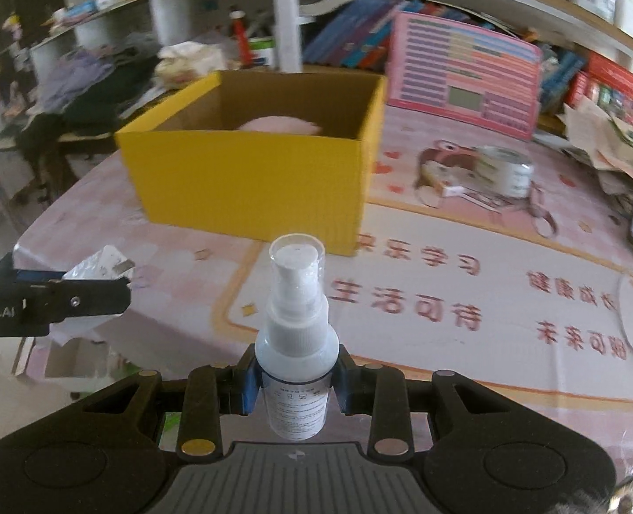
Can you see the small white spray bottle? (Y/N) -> Y
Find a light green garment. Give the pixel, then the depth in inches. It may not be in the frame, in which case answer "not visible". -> not visible
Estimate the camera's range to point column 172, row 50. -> That's 21.0 inches.
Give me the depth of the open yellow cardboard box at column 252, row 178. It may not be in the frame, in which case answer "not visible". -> Estimated at 10.5 inches.
